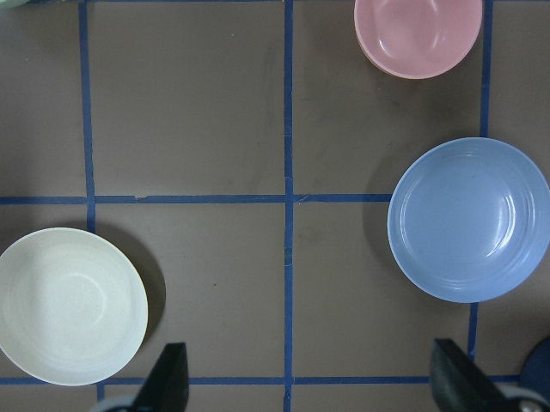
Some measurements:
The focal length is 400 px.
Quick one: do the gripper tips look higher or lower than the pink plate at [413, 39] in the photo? In the photo, the gripper tips appear lower than the pink plate at [413, 39].
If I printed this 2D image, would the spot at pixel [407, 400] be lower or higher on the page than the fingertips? The spot at pixel [407, 400] is lower in the 2D image.
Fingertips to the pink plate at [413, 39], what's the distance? About 42.7 cm straight-line.
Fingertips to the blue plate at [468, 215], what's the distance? About 40.8 cm straight-line.
